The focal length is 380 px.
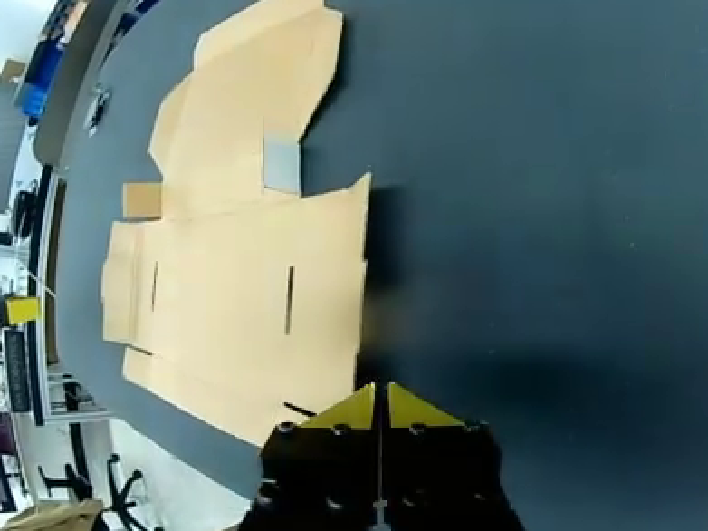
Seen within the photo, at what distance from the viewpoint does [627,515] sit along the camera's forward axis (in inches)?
4.90

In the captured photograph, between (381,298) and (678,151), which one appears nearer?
(678,151)

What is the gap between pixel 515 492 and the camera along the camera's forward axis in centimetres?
16.0

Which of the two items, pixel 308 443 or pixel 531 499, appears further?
pixel 531 499

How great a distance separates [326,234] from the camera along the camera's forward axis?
238mm

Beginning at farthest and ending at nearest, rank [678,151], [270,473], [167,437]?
1. [167,437]
2. [678,151]
3. [270,473]

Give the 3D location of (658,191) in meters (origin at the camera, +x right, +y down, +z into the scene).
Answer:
(0.145, -0.035, 0.138)

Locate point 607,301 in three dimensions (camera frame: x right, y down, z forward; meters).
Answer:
(0.117, 0.018, 0.149)

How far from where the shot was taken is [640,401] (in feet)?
0.438

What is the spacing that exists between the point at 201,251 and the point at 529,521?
31.0cm

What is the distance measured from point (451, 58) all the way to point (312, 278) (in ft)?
0.536

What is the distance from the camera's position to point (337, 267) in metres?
0.231

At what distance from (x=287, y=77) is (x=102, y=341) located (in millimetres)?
420

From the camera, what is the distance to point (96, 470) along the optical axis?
2424 mm

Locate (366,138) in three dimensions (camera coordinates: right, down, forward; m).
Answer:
(0.007, -0.080, 0.231)

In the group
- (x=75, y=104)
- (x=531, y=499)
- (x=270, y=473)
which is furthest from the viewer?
(x=75, y=104)

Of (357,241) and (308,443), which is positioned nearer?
(308,443)

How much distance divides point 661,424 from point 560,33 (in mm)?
218

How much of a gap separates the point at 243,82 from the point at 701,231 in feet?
1.183

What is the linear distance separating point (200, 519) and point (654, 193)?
6.938 ft

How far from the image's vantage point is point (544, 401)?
0.160 m

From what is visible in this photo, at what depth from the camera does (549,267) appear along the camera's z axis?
16.6 centimetres

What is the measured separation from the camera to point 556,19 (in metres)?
0.168
